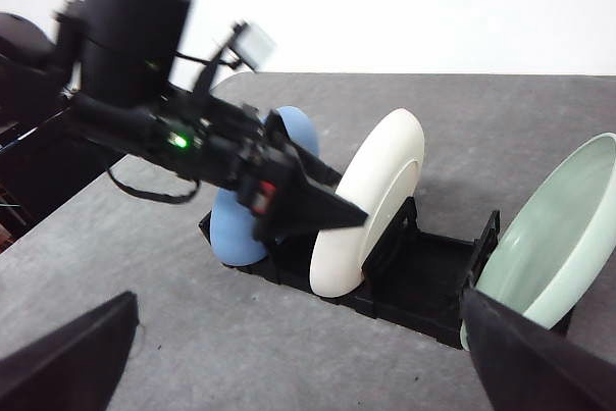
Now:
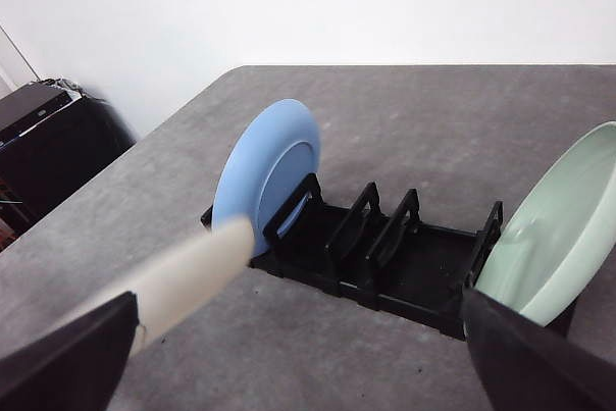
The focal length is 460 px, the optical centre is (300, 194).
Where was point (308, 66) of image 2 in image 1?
[308, 74]
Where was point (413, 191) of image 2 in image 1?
[411, 199]
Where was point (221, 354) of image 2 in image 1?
[218, 360]
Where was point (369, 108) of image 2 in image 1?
[368, 116]
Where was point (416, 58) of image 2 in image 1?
[415, 67]
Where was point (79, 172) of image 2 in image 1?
[77, 177]
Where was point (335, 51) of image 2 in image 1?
[334, 59]
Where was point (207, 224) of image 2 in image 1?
[205, 230]
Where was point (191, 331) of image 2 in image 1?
[187, 338]
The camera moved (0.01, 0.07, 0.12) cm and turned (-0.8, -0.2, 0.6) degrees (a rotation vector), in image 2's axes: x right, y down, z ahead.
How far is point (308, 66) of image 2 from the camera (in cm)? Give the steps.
Same point in image 1: (308, 74)
Lens distortion: small
Corrected for the turn = (308, 74) rotated by (0.8, 0.2, -0.6) degrees = (308, 67)
Shift in y = 67 − 66 = 1 px, too small to triangulate
Estimated depth ≈ 99.7 cm
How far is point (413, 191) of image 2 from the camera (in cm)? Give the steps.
Same point in image 1: (411, 199)
Lens distortion: small
Corrected for the turn = (411, 199) rotated by (0.8, 0.2, -0.6) degrees = (413, 191)
Shift in x = 413 − 413 = 0 px, too small to triangulate
Estimated depth ≈ 48.9 cm
